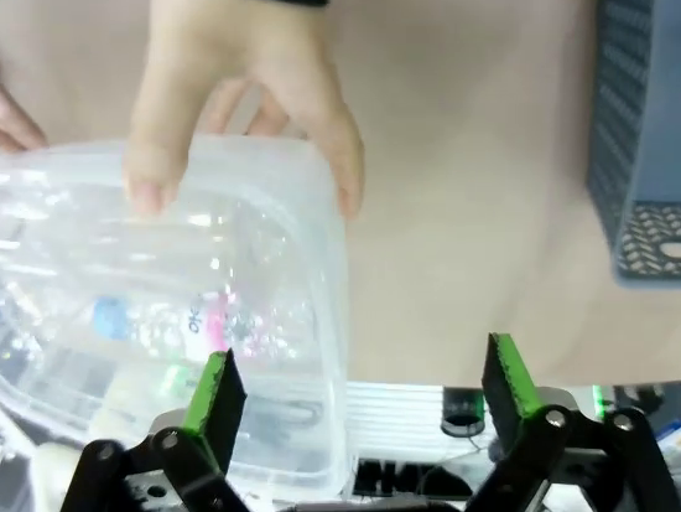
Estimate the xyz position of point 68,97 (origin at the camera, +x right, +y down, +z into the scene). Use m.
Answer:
(-0.310, -0.179, 0.425)

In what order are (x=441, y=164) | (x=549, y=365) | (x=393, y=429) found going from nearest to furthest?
(x=441, y=164) < (x=549, y=365) < (x=393, y=429)

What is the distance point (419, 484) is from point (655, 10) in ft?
3.576

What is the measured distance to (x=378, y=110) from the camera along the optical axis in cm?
38.6

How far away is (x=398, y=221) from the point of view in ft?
1.484

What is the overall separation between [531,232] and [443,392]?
1.469 ft

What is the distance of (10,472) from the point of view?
277.9 cm

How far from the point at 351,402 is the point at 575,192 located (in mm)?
649

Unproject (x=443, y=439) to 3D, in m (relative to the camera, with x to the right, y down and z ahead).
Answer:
(0.228, 0.407, 0.927)

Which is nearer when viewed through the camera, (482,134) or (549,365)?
(482,134)

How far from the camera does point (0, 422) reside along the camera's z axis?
53.23 inches

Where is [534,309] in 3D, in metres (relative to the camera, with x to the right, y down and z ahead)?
(0.225, 0.062, 0.488)

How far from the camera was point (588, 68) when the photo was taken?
12.65 inches

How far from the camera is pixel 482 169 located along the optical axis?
0.400 m

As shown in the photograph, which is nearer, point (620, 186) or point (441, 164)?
point (620, 186)

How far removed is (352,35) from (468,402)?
62.4 cm

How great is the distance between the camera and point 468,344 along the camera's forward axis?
53.9cm

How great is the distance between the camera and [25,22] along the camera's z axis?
37.1 centimetres

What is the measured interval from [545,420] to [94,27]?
0.490 metres

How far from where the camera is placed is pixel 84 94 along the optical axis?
1.381 feet

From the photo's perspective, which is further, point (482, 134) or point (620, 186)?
point (482, 134)

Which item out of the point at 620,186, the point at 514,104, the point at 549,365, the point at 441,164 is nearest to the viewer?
the point at 620,186

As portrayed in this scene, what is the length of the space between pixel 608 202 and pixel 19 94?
2.112 feet
